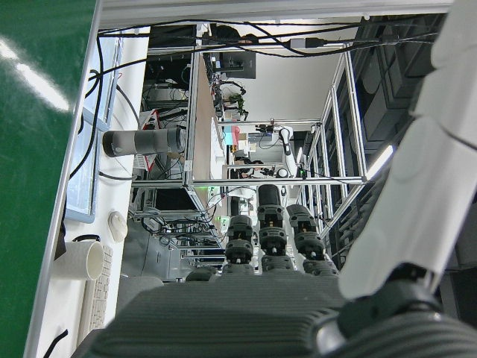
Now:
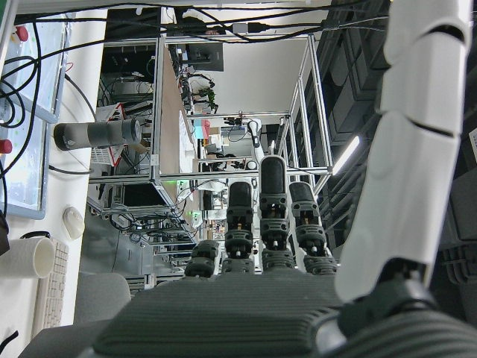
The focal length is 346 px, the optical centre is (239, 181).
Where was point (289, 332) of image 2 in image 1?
on the gripper
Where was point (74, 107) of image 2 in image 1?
[120, 115]
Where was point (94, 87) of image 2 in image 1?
[138, 96]
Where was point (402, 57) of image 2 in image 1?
moved
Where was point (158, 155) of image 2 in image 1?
[192, 161]
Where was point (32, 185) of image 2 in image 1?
[84, 190]
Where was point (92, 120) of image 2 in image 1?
[137, 128]
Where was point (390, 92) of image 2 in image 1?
moved
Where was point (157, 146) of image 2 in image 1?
[191, 152]
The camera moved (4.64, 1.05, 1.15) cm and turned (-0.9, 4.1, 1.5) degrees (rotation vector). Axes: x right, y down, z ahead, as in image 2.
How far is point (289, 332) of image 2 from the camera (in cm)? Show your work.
Same point in image 1: it moves with the camera, so can't triangulate
Depth ≈ 10.7 cm
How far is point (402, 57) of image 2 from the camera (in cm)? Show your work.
Same point in image 1: it moved, so can't triangulate
Depth ≈ 11.1 cm
